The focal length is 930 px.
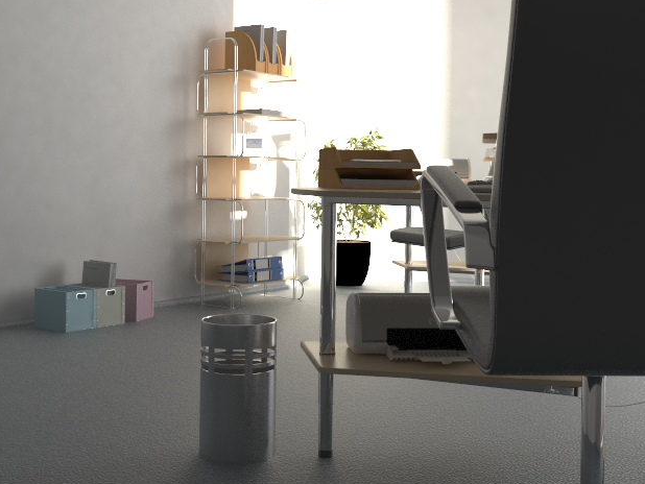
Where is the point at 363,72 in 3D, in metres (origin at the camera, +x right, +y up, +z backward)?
(0.31, 1.29, -6.98)

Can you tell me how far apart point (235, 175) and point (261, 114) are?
1.42ft

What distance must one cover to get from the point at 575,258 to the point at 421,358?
1051mm

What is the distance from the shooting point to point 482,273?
402 cm

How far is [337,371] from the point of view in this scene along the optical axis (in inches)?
93.1

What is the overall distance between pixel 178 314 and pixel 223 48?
1.73 metres

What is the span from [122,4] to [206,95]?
2.38ft

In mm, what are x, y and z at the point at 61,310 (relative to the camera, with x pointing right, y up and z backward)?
(-1260, -328, -4479)

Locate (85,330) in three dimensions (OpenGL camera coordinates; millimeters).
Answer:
(-1157, -428, -4538)

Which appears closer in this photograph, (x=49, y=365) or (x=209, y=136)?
(x=49, y=365)

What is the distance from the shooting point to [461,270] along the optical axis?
507 cm

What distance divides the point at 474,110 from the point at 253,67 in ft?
6.92

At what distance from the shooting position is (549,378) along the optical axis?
2.29m

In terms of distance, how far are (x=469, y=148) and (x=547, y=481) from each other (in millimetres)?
4702

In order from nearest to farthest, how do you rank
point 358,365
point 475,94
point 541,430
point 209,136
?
1. point 358,365
2. point 541,430
3. point 209,136
4. point 475,94

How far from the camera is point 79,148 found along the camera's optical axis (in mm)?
4882

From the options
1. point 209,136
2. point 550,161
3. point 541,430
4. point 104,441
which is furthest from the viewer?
point 209,136

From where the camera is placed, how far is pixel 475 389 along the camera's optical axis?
3412mm

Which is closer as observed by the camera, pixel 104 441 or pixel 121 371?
pixel 104 441

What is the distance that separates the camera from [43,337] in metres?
4.32

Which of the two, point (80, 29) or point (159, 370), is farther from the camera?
point (80, 29)

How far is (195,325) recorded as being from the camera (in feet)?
15.5

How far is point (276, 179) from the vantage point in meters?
6.21
